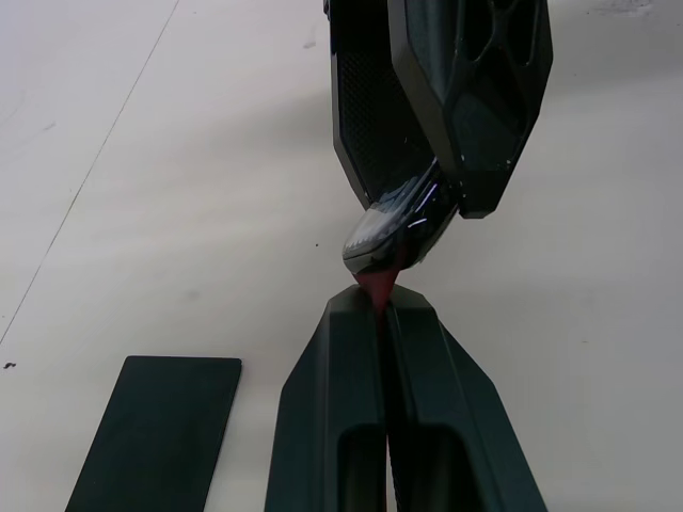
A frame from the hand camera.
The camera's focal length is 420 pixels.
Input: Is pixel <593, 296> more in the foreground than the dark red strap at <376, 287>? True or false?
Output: false
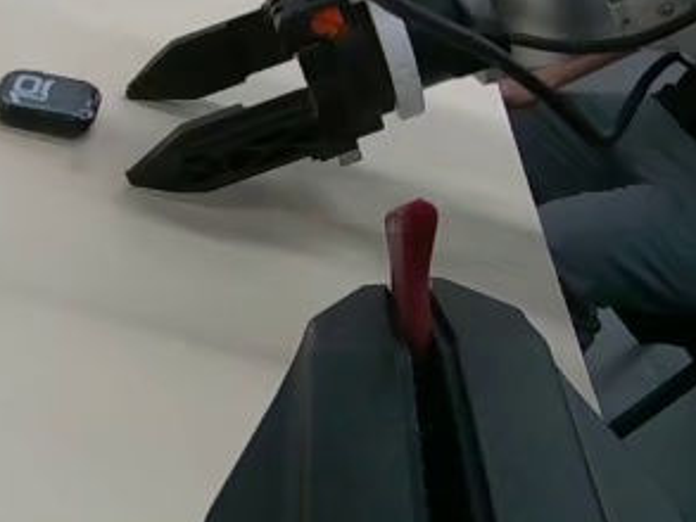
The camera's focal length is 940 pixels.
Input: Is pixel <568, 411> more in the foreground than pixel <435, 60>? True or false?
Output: true
